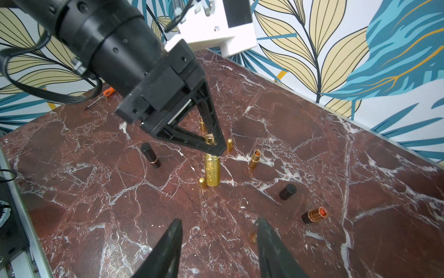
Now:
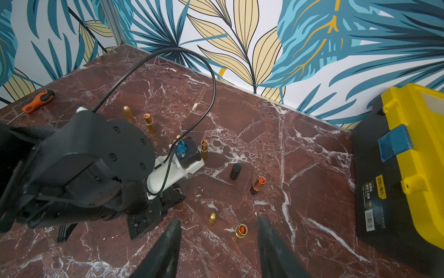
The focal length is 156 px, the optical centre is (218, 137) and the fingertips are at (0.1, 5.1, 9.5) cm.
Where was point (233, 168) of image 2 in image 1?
[286, 188]
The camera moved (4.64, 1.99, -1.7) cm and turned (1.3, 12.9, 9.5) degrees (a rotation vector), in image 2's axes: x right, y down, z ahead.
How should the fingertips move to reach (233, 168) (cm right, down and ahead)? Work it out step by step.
In image 1: (286, 188)
Lens distortion: small
Without the rotation = (286, 188) rotated by (-1.3, -12.9, -9.5) degrees = (255, 180)
Parallax in x = 255 − 233 = 22 px
Pixels from centre = 255 − 218 = 37 px
Depth = (focal length × move right − pixels from centre × move ahead) ÷ parallax = (156 × 4.64 − 37 × (-1.7)) ÷ 22 = (723.84 − (-62.9)) ÷ 22 = 786.74 ÷ 22 = 35.8 cm
Right of the camera ≈ 3.6 cm
Down from the camera ≈ 6.7 cm
From the fingertips = (right, down, depth) − fingertips = (3.6, 6.7, 35.8) − (0.1, 5.1, 9.5) = (3.5, 1.6, 26.3) cm
Between the fingers? no
